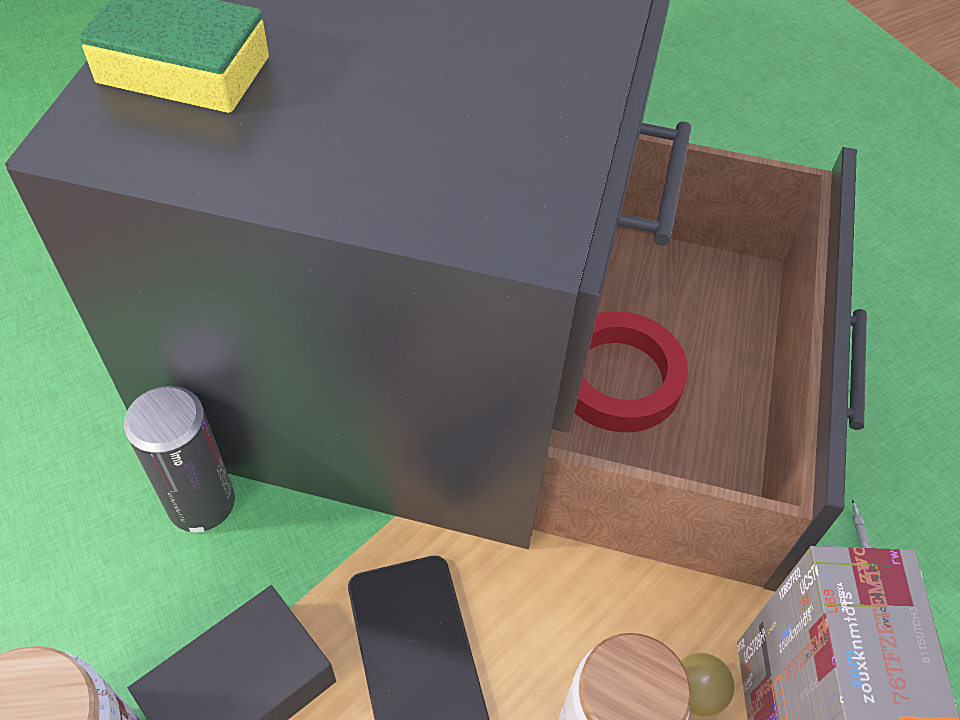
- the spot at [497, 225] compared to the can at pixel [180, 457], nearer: spot at [497, 225]
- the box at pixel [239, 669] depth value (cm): 64.1
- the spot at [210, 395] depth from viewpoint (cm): 67.3
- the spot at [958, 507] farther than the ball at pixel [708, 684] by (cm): 13.4
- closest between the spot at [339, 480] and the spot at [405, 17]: spot at [405, 17]
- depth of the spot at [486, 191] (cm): 52.7
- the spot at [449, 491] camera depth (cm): 69.8
